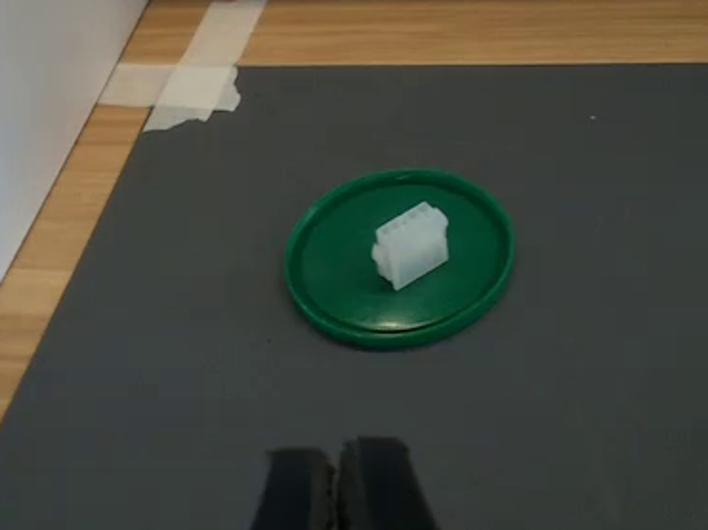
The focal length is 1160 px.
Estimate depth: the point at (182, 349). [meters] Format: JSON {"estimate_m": 0.435}
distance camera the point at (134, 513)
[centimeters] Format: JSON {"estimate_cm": 39.0}
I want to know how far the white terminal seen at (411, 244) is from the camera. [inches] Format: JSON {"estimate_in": 16.8}
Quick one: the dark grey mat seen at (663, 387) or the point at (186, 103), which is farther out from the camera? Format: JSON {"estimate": "point at (186, 103)"}
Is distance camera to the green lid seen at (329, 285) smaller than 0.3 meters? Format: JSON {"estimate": false}
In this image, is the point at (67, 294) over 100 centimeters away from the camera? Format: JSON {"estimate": false}
